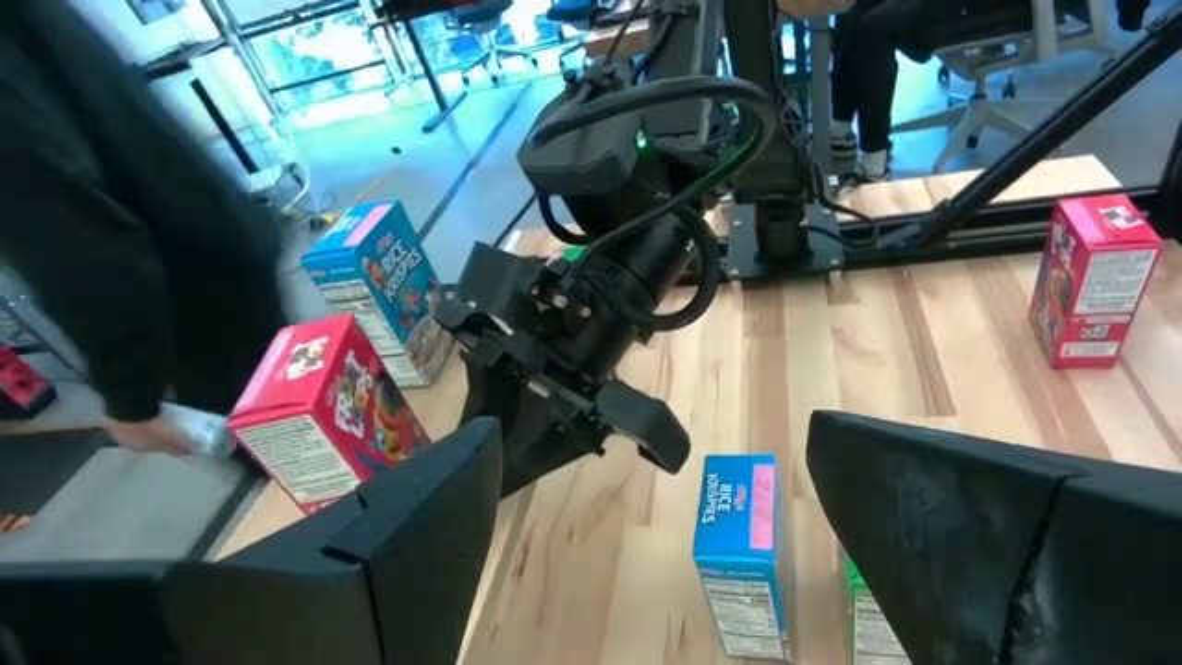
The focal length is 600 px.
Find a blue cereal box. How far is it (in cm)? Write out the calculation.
Position in the image: (366, 265)
Endpoints: (343, 215), (427, 383)
Size in the image = sqrt((427 - 343)^2 + (383 - 215)^2) = 188 px
True size: about 14.3 cm
Depth = focal length * true size / size in the image = 600 * 14.3 / 188 = 45.6 cm
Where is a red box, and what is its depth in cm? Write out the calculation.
Position in the image: (1101, 250)
Endpoints: (1065, 367), (1118, 194)
Size in the image = sqrt((1118 - 1065)^2 + (367 - 194)^2) = 181 px
True size: about 14.3 cm
Depth = focal length * true size / size in the image = 600 * 14.3 / 181 = 47.4 cm
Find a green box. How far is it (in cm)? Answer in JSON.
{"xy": [863, 630], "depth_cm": 35.6}
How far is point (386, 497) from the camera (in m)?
0.073
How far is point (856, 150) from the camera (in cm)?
212.8
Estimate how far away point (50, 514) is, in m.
2.448
